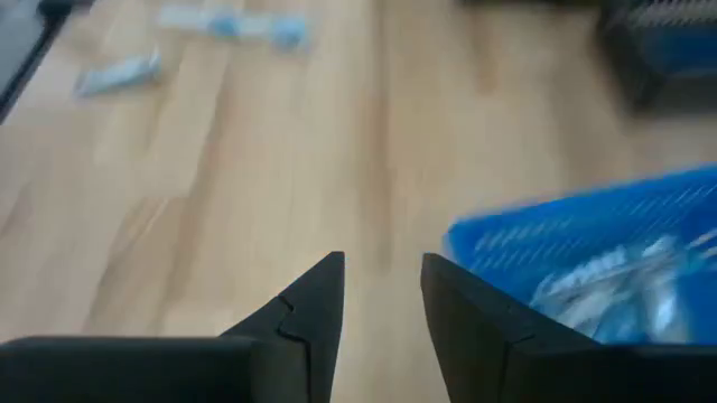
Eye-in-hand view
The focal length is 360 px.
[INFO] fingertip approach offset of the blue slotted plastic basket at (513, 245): 2.3 inches
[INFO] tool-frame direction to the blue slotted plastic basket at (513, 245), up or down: Down
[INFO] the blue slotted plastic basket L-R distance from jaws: Right 2.5 inches
